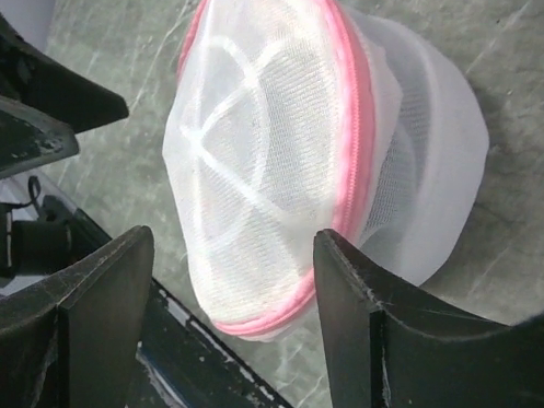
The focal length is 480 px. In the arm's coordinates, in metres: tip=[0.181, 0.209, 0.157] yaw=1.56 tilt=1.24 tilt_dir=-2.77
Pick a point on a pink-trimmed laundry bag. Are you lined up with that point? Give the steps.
Pink-trimmed laundry bag: at (328, 133)
Going straight down, the gripper lands at: (291, 241)
Offset right in the image ≈ 0.021 m
Offset up in the image ≈ 0.034 m
Image right, in the arm's axes = (cos(yaw), sin(yaw)) = (cos(1.56), sin(1.56)) = (0.011, 1.000)
Image up, in the arm's axes = (-sin(yaw), cos(yaw)) = (-1.000, 0.011)
Move = offset right × image right + offset up × image up = 0.021 × (0.011, 1.000) + 0.034 × (-1.000, 0.011) = (-0.034, 0.021) m
Goal = tip + move = (0.181, 0.209) + (-0.034, 0.021) = (0.147, 0.230) m
Distance to move = √((-0.034)² + 0.021²) = 0.040 m
Lined up (within 0.02 m)? 0.040 ≥ 0.02, so no
